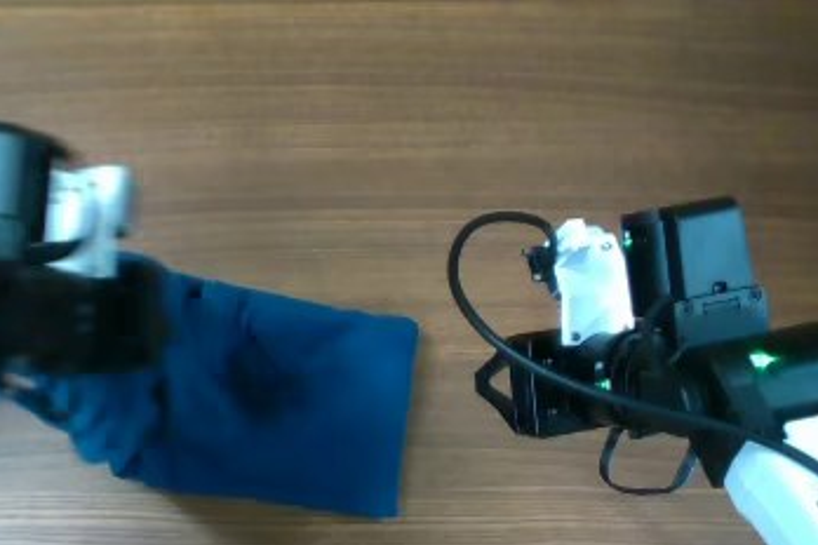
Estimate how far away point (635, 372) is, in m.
0.620
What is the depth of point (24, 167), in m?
0.564
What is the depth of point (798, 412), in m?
0.501
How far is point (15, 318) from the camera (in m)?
0.526
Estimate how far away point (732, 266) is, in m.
0.566
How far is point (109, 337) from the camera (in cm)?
66.2
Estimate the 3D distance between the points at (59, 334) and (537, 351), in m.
0.290
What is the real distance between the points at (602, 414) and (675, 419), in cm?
12.1
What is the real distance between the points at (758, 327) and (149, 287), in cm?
34.8
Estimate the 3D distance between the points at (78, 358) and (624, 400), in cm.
33.0
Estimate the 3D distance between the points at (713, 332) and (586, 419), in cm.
13.0
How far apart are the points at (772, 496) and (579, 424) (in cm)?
19.3
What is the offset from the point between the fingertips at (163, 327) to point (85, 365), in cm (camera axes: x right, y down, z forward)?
-3.8, 3.2, -9.0
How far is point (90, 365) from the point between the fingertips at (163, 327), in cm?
10.3
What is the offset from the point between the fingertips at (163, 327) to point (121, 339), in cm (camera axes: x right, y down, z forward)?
-1.4, 1.6, -10.1
